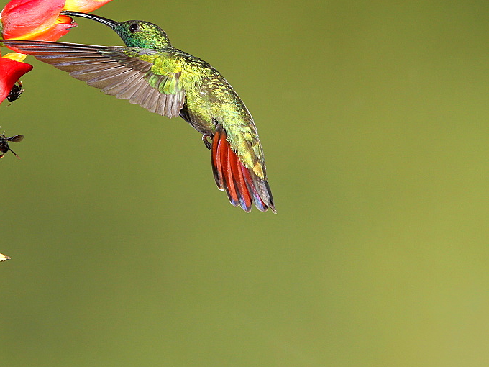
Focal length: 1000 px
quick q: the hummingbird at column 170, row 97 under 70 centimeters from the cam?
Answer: Yes
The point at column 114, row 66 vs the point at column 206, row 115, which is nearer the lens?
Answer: the point at column 114, row 66
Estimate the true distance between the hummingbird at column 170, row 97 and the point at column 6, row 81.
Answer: Best guess: 9.0 centimeters.
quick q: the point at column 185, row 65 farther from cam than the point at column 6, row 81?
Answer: Yes
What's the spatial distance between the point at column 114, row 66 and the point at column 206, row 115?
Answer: My estimate is 7.5 centimeters.
